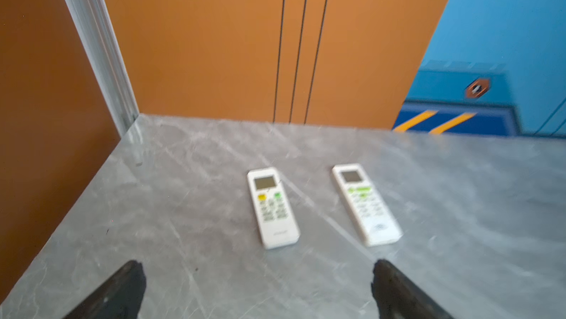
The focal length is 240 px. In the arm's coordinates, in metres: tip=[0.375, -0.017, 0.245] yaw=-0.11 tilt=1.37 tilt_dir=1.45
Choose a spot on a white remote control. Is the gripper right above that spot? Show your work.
White remote control: pixel (379, 231)
Spot straight below the gripper: below the image
Gap right in the image ≈ 0.192 m
Gap up in the image ≈ 0.153 m
Image right, in the arm's axes = (cos(yaw), sin(yaw)) = (cos(-0.11), sin(-0.11)) = (0.994, -0.110)
Image up, in the arm's axes = (-sin(yaw), cos(yaw)) = (0.110, 0.994)
Move = gap right × image right + gap up × image up = 0.192 × (0.994, -0.110) + 0.153 × (0.110, 0.994) = (0.208, 0.131) m
Goal = tip + move = (0.375, -0.017) + (0.208, 0.131) = (0.583, 0.114) m
Distance to move = √(0.208² + 0.131²) = 0.246 m
Lined up (within 0.02 m)? 0.246 ≥ 0.02, so no
